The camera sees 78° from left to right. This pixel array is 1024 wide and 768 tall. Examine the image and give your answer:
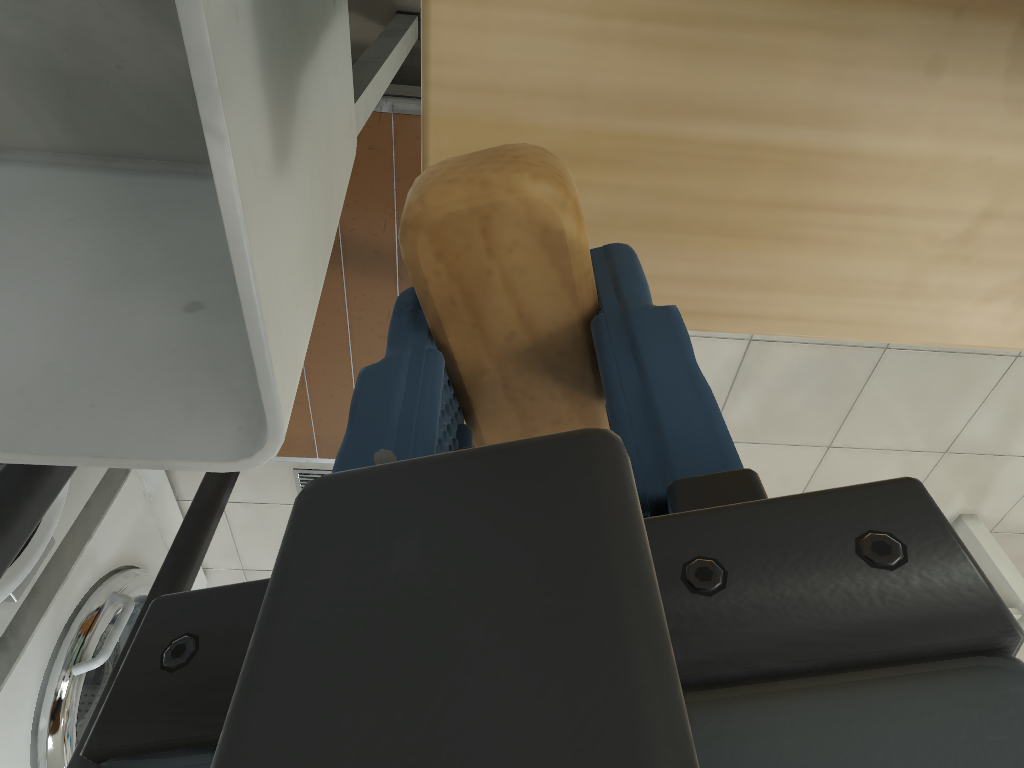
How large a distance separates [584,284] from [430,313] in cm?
3.2

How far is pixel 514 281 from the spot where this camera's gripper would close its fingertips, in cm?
3.4

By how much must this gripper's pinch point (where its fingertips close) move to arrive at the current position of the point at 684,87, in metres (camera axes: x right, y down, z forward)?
(0.054, -0.080, 0.050)

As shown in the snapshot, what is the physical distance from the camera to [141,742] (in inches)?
2.63

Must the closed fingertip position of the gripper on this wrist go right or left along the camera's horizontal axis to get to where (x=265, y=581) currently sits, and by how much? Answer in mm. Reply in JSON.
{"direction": "left", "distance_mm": 34}

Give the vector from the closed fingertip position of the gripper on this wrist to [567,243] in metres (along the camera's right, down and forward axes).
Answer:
(0.008, -0.009, -0.039)

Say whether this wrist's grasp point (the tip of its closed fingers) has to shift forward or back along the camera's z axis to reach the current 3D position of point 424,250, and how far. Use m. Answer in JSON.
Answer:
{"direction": "back", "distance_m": 0.039}

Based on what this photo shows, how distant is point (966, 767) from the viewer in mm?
49

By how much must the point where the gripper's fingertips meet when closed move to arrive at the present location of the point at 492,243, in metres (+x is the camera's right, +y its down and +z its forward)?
(-0.006, -0.009, -0.039)

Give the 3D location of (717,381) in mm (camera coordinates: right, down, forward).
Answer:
(460, -6, 1412)

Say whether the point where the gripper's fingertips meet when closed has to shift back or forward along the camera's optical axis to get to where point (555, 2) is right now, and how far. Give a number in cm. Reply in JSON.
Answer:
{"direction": "forward", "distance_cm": 3.3}

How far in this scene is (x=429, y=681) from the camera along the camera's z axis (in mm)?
42

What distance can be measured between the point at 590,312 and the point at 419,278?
0.035m

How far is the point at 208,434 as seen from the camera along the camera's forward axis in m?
0.327

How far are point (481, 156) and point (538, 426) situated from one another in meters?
0.061

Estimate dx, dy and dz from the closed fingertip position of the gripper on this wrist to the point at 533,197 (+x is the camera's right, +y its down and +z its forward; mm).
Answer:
(1, -16, -45)

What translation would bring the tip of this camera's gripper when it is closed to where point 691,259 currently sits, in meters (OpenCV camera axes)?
(0.068, -0.031, 0.090)

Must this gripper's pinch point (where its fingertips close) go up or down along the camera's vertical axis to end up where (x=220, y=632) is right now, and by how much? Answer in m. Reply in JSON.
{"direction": "down", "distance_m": 0.047}

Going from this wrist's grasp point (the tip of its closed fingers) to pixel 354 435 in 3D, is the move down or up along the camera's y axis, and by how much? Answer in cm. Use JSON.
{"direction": "down", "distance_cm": 2.7}

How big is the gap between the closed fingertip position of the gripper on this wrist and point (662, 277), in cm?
11.4
